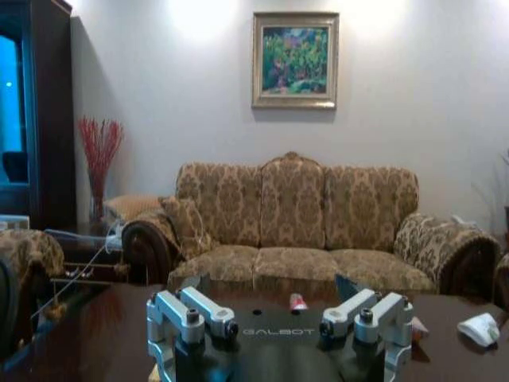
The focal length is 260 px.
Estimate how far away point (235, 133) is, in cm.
250.4
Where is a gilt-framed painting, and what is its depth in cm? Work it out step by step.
Location: (294, 60)
Endpoints: (252, 60), (338, 60)
Apparent size = 338 - 252 = 86 px
Real size ≈ 79.8 cm
Distance = focal length · real size / apparent size = 260 · 79.8 / 86 = 241.3 cm
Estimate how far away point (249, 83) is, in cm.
247.2
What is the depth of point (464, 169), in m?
2.345
